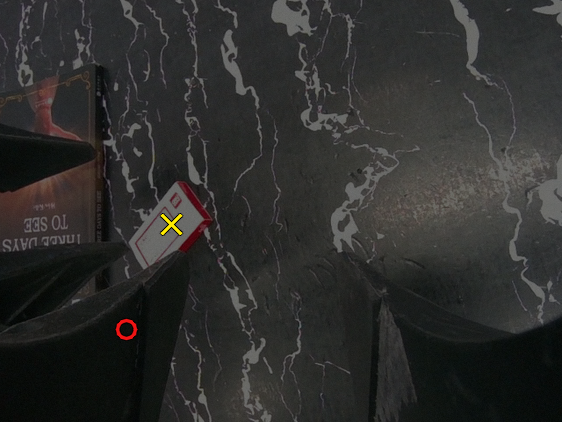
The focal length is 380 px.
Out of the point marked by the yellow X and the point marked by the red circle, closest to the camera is the point marked by the red circle.
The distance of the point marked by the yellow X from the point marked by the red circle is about 19.7cm.
